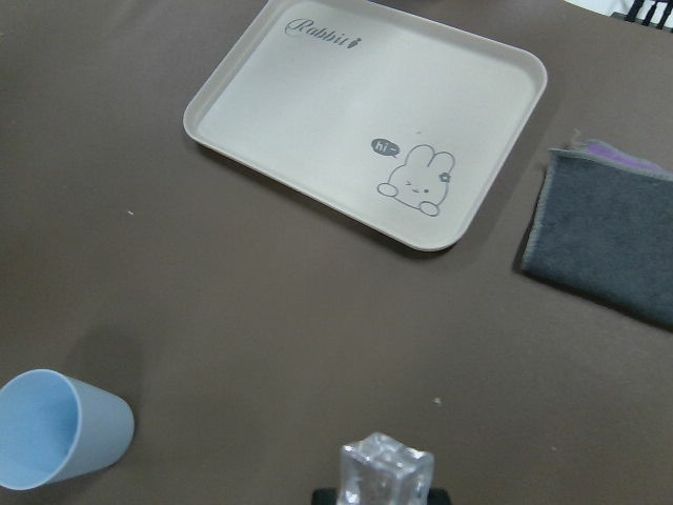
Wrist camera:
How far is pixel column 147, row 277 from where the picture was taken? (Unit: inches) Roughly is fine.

18 inches.

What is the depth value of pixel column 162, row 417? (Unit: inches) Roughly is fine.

15 inches.

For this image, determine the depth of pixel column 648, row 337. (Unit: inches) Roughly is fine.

14 inches.

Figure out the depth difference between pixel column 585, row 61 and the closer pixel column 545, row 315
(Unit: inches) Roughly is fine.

3 inches.

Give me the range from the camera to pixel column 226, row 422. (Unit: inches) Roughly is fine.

15 inches.

